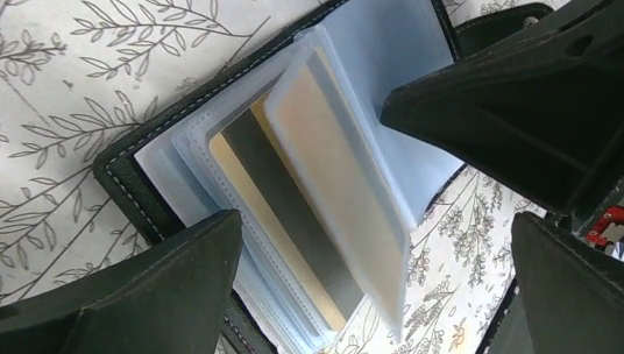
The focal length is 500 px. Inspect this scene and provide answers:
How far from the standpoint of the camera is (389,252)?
0.638 ft

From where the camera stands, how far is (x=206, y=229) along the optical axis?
0.126 m

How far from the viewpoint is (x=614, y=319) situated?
0.255ft

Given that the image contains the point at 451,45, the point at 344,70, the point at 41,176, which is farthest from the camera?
the point at 451,45

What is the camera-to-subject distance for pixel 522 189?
7.14 inches

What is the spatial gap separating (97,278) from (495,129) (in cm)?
13.8

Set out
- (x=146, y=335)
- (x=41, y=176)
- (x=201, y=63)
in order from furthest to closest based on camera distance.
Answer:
(x=201, y=63)
(x=41, y=176)
(x=146, y=335)

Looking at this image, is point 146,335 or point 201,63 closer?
point 146,335

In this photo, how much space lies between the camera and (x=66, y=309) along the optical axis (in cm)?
8.1

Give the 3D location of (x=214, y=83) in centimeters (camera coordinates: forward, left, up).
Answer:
(16.4, 3.0, 3.0)

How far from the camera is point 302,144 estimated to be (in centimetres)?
16.1

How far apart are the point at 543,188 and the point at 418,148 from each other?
0.057 metres

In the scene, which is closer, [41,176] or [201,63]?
[41,176]

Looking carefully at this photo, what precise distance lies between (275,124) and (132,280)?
70 millimetres

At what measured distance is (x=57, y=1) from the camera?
0.140 metres

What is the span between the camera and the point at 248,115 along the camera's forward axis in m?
0.153

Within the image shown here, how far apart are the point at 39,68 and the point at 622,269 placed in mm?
147

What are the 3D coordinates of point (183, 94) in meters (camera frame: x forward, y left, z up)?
(0.162, 0.039, 0.026)

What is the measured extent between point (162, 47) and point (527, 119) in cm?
12.3

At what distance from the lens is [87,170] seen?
0.149 m

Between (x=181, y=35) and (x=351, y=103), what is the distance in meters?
0.065

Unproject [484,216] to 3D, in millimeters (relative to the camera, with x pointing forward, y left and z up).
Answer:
(261, -93, -21)

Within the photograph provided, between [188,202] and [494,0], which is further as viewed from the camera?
[494,0]
